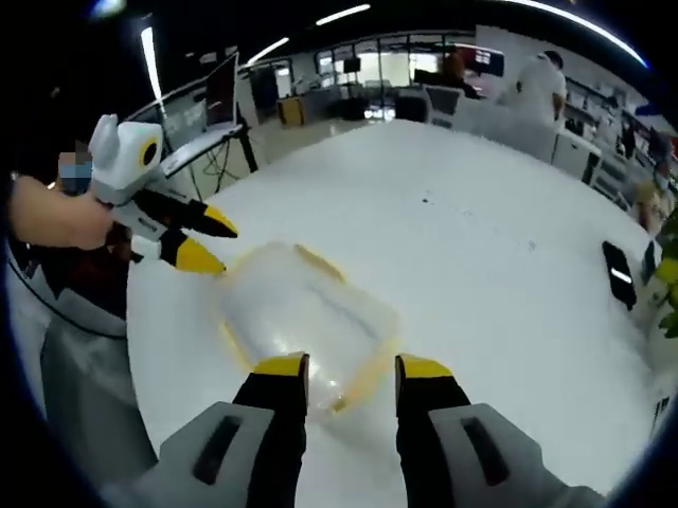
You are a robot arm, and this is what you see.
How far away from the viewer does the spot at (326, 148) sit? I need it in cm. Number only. 65.9
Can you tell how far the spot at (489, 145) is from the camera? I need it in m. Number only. 0.610
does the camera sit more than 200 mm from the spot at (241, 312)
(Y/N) Y
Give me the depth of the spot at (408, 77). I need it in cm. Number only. 357.1
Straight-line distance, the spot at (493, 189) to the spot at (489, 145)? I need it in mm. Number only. 384
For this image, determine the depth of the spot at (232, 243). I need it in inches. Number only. 14.4
